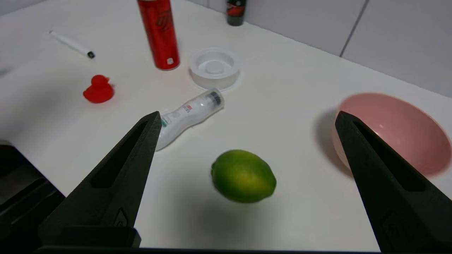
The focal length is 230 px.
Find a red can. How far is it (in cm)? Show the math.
Position in the image: (162, 55)
Edges: (147, 36), (174, 29)
Apparent size = sqrt((174 - 147)^2 + (36 - 29)^2) = 28 px
Actual size ≈ 5.2 cm
Depth = focal length * actual size / apparent size = 230 * 5.2 / 28 = 42.7 cm
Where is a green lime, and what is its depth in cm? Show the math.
Position in the image: (244, 179)
Edges: (217, 158), (267, 196)
Apparent size = sqrt((267 - 217)^2 + (196 - 158)^2) = 63 px
Actual size ≈ 7.9 cm
Depth = focal length * actual size / apparent size = 230 * 7.9 / 63 = 28.8 cm
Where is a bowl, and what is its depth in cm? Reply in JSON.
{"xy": [405, 127], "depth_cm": 35.5}
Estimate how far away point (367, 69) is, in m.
0.52
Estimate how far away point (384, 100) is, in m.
0.36
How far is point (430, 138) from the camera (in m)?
0.32
